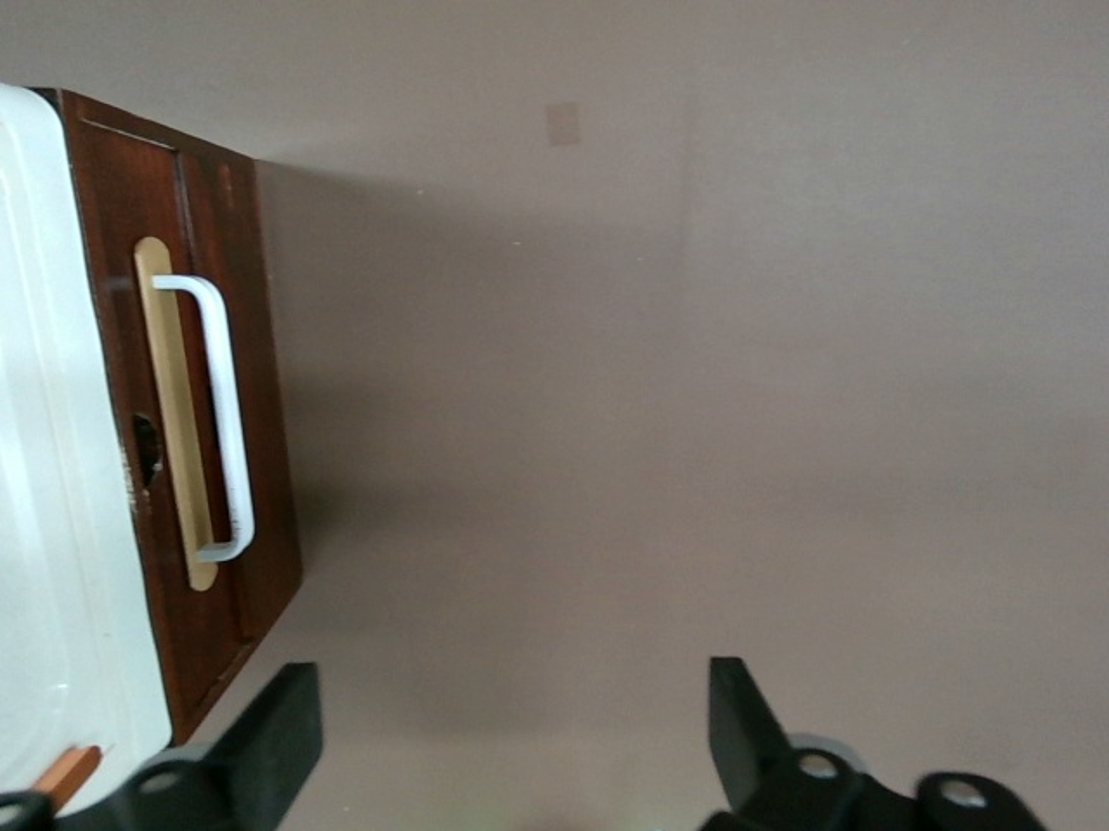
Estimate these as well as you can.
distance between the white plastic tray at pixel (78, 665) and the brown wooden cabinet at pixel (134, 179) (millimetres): 246
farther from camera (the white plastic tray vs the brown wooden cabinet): brown wooden cabinet
